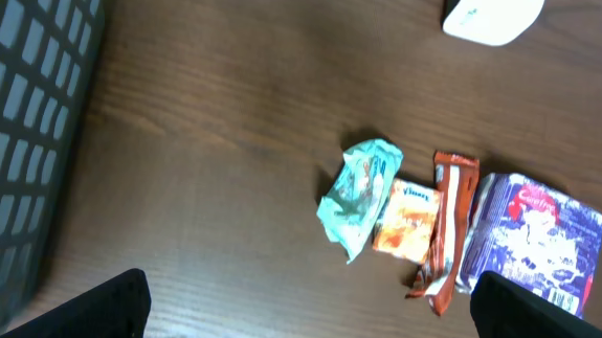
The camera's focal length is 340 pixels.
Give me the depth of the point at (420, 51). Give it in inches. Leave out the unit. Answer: 15.2
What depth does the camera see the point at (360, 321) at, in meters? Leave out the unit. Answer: 0.340
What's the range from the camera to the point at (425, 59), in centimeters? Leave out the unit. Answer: 38.7
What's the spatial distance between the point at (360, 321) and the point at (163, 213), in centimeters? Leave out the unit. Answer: 22.1
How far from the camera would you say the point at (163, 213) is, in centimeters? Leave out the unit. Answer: 32.4
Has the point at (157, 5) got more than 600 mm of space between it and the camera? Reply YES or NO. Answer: NO.
